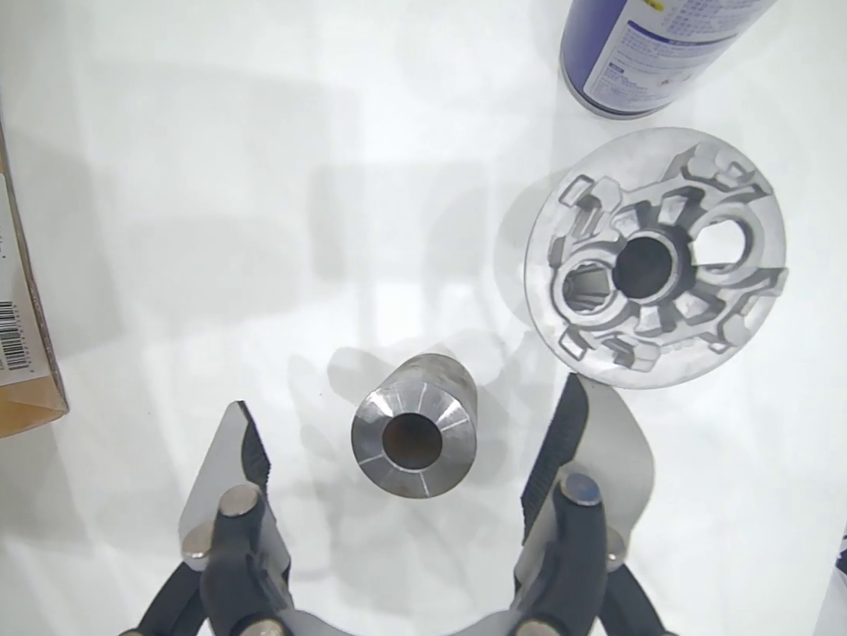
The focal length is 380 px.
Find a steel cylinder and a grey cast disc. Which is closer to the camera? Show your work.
Steel cylinder: at (413, 432), depth ≈ 11.5 cm
Grey cast disc: at (651, 258), depth ≈ 8.9 cm
Comparison: 8.9 < 11.5
Closer: grey cast disc
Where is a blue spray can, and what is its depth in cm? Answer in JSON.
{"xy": [658, 31], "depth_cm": 7.8}
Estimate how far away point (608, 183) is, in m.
0.078
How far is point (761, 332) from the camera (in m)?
0.130
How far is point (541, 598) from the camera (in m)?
0.065
